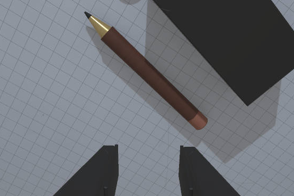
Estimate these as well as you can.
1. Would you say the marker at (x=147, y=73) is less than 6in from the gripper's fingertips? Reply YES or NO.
YES
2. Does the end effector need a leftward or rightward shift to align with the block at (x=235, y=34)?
right
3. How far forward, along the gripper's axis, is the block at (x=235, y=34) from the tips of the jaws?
~8.2cm
